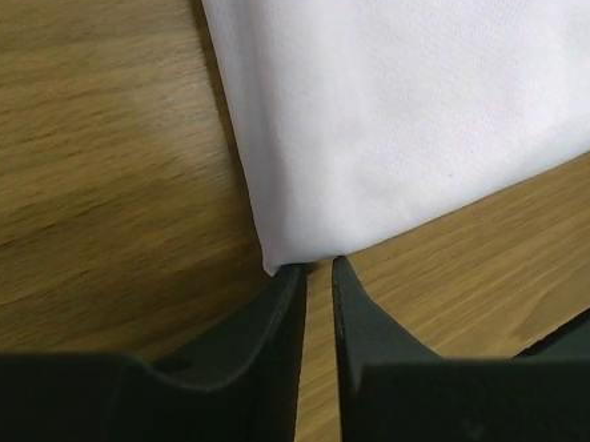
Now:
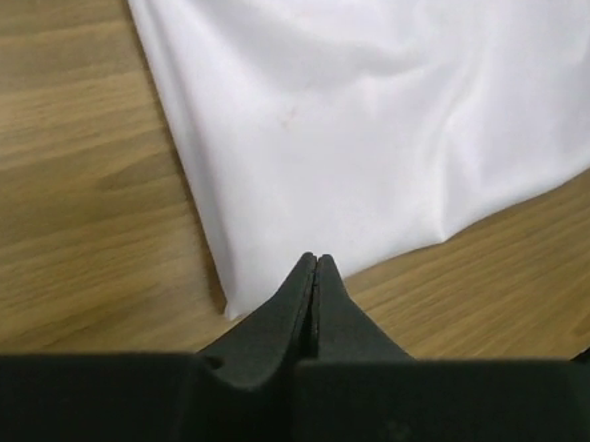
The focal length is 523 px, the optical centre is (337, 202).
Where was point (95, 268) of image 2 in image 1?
[67, 127]
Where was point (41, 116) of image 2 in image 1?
out of view
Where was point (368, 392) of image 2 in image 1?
on the gripper
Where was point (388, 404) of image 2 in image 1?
on the gripper
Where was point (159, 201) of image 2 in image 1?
[179, 18]
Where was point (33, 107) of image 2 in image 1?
out of view
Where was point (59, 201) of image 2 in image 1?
out of view
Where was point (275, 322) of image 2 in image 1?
on the gripper
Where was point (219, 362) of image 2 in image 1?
on the gripper
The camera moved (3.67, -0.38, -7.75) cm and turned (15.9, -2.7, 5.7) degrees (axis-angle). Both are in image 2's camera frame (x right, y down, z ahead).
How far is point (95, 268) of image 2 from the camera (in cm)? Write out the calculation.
Match in image 1: (67, 127)
Lens distortion: small
Corrected for the turn = (67, 127) rotated by (-15.9, 2.7, -5.7) degrees = (97, 299)
Shift in y = 299 − 268 = 31 px
Pixels from centre = 299 − 202 = 97 px
Depth = (focal length × move down − pixels from centre × move ahead) ÷ shift = (523 × (-0.38) − 97 × (-7.75)) ÷ 31 = (-198.74 − (-751.75)) ÷ 31 = 553.01 ÷ 31 = 17.8 cm
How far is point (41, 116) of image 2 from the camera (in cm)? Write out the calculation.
Match in image 1: out of view, so can't triangulate
Estimated depth ≈ 17.4 cm
